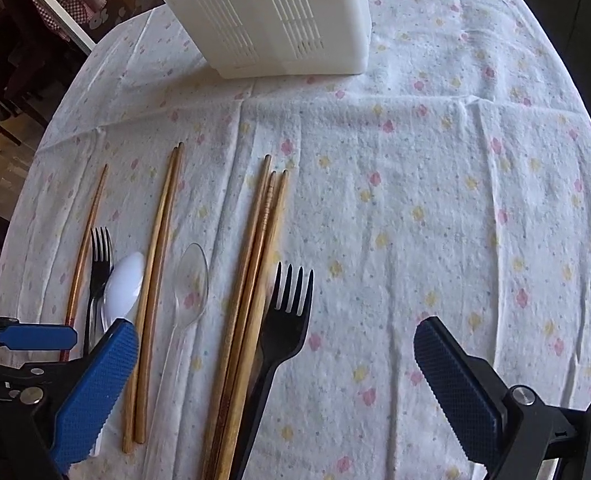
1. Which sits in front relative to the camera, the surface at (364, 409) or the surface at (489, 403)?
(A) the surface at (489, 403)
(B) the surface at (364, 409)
(A) the surface at (489, 403)
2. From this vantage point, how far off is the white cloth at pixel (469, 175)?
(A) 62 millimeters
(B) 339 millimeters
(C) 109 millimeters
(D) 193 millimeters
(D) 193 millimeters
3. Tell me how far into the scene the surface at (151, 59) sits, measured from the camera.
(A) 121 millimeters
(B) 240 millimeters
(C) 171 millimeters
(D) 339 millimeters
(D) 339 millimeters
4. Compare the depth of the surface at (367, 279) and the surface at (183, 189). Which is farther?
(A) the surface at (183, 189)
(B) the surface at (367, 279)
(A) the surface at (183, 189)
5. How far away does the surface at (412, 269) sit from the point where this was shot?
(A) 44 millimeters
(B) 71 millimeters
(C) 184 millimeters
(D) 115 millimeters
(C) 184 millimeters
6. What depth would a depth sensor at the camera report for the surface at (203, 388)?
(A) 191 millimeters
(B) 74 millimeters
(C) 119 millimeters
(A) 191 millimeters
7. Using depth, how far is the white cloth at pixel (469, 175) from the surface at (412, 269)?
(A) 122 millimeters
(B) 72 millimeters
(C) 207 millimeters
(B) 72 millimeters
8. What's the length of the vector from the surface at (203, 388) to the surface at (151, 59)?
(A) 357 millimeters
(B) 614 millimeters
(A) 357 millimeters
